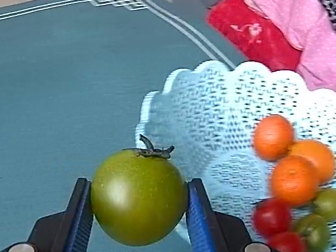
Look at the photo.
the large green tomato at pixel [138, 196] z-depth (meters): 0.106
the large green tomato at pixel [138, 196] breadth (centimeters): 3.3
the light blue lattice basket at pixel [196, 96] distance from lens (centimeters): 27.7
